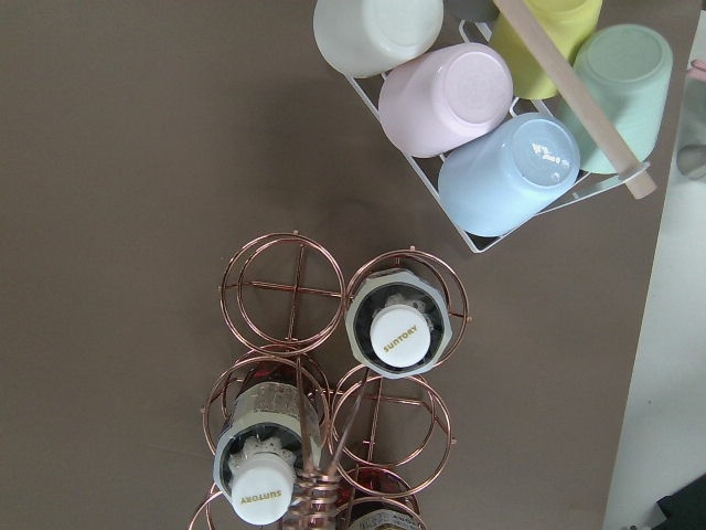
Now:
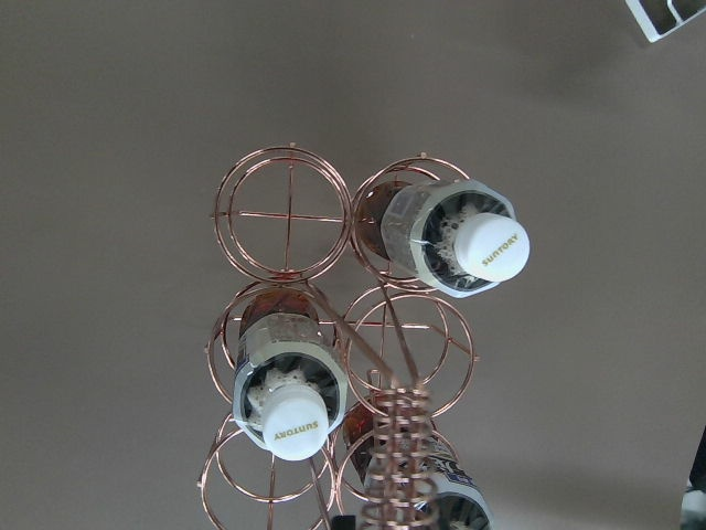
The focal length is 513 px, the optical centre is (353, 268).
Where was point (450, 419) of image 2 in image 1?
out of view
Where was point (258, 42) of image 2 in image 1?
[70, 252]
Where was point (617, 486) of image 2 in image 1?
out of view
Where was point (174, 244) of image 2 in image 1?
out of view
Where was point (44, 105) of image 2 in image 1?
out of view
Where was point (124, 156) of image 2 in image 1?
out of view
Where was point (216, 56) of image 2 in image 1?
[26, 267]
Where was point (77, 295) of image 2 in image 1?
out of view
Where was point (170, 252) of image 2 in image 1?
out of view
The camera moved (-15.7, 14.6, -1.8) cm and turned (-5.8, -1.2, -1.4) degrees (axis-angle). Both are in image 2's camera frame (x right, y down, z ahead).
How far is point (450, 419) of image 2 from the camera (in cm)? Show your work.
Same point in image 1: out of view, so can't triangulate
Depth by eye ≈ 52.3 cm
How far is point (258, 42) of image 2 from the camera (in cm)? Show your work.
Same point in image 1: (70, 252)
Lens distortion: small
Without the rotation = (70, 252) rotated by (5.8, 1.2, 1.4) degrees = (83, 193)
Parallax in x = 83 - 258 = -175 px
Pixels from centre = 83 - 353 = -270 px
Depth = (focal length * move right - pixels from centre * move ahead) / parallax = (513 * (-15.7) - (-270) * (-1.8)) / (-175) = (-8054.1 - 486) / (-175) = -8540.1 / (-175) = 48.8 cm
